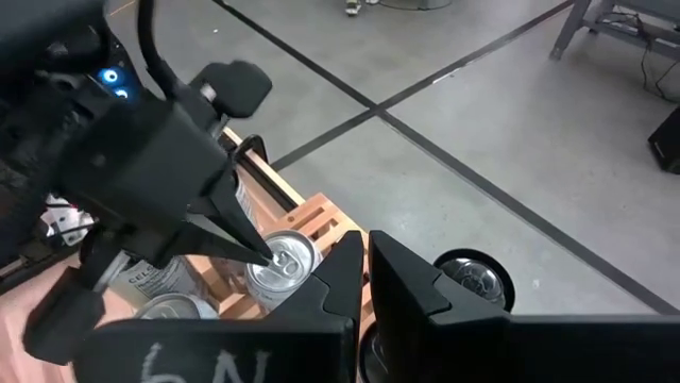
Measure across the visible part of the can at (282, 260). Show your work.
True size ~ 6.2 cm
Opposite edges: (250, 294), (306, 237)
Size in pixels = sqrt((306 - 250)**2 + (294 - 237)**2) = 80 px
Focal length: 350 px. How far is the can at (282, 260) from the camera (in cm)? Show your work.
Distance from the camera = focal length * true size / size in pixels = 350 * 6.2 / 80 = 27.1 cm
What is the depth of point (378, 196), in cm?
172.1
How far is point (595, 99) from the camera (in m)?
2.165
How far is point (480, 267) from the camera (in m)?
0.233
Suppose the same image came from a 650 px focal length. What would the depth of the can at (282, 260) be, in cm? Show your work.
Distance from the camera = focal length * true size / size in pixels = 650 * 6.2 / 80 = 50.4 cm
